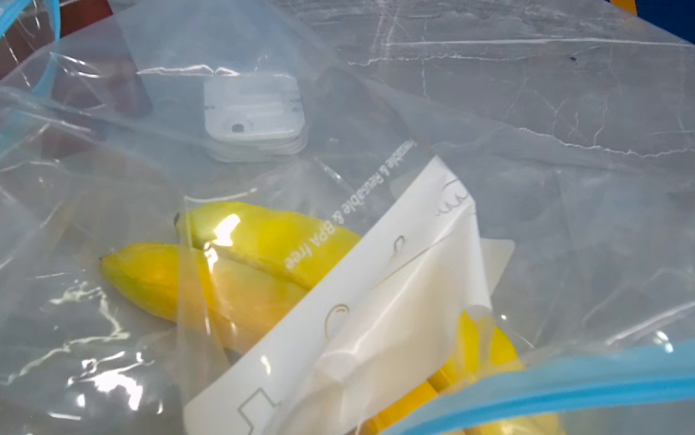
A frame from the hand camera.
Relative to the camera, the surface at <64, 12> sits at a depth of 8 inches.
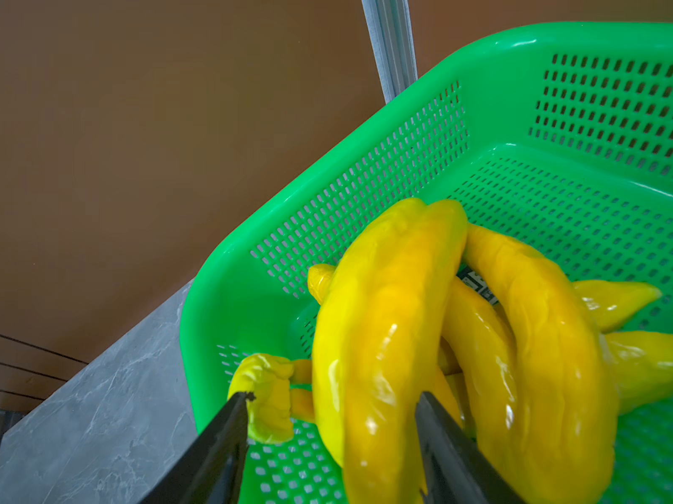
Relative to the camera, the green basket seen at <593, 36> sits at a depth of 8 inches.
